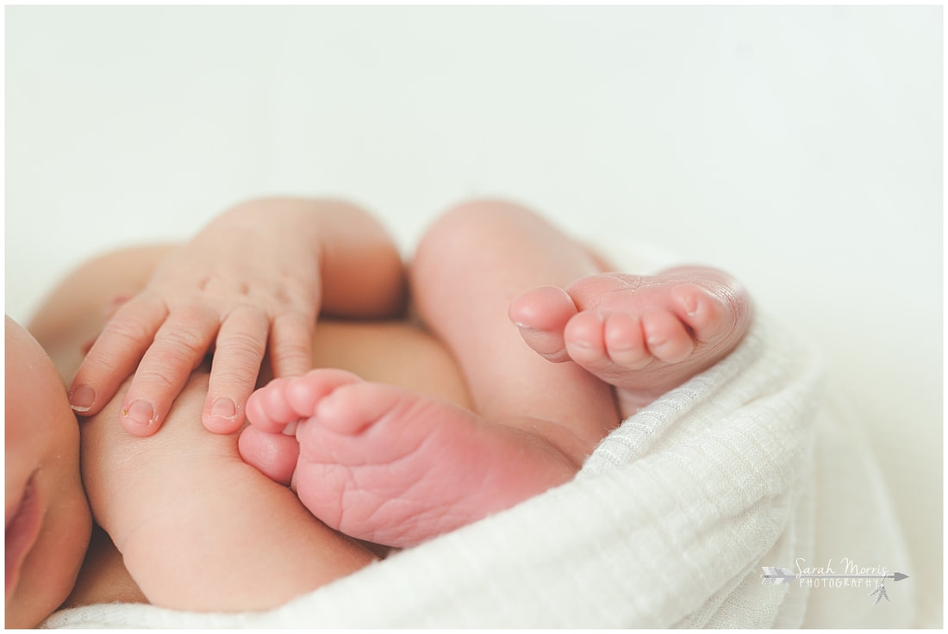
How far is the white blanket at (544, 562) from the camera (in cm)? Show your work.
Edge pixels: (54, 617), (915, 617)
Actual size ≈ 16.4 cm
Size in the image = 915 - 54 = 861 px
Focal length ≈ 1330 px
Depth = focal length * actual size / size in the image = 1330 * 16.4 / 861 = 25.3 cm
